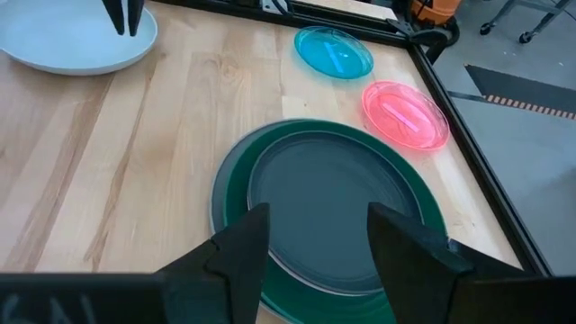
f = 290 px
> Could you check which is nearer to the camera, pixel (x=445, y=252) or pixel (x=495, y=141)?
Pixel (x=445, y=252)
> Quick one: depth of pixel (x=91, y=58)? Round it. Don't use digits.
Thirty-nine centimetres
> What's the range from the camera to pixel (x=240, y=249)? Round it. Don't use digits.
Seven centimetres
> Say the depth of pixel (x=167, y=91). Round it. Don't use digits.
Forty centimetres
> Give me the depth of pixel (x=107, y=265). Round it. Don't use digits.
Twenty-six centimetres
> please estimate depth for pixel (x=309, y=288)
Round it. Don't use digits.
Twenty-six centimetres
